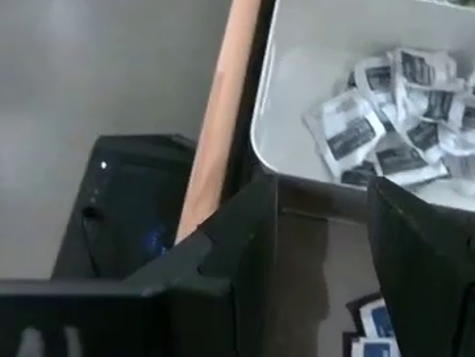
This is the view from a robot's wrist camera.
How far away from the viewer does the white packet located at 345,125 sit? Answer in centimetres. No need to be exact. 32
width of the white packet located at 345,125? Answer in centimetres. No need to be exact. 5
